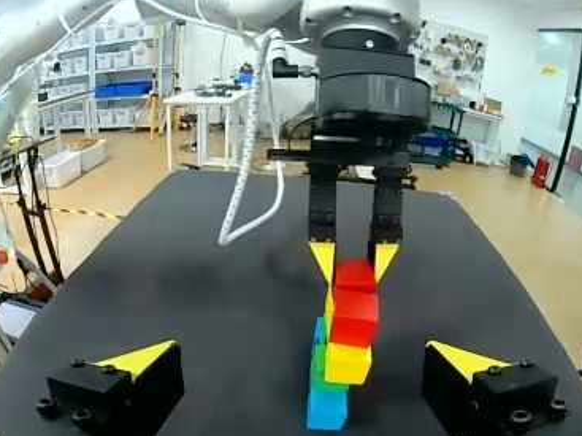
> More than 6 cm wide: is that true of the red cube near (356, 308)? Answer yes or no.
no
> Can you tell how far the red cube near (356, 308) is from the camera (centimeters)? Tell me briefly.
Close to 22.8 cm.
